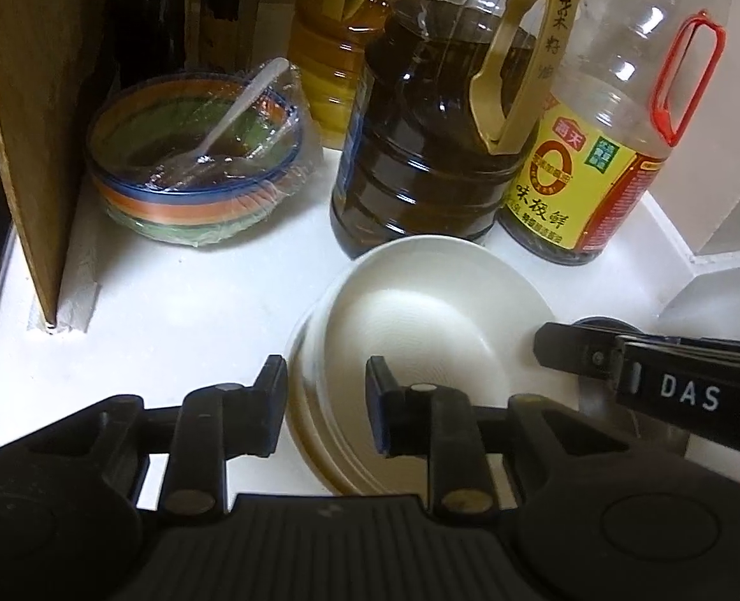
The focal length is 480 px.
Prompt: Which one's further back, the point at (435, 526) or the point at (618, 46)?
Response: The point at (618, 46)

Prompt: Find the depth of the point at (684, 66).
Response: About 9.0 inches

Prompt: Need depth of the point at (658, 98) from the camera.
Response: About 9.8 inches

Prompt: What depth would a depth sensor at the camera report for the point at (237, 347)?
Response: About 10.1 inches

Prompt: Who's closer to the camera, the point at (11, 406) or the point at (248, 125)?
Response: The point at (11, 406)

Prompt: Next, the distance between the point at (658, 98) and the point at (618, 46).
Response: About 1.8 inches

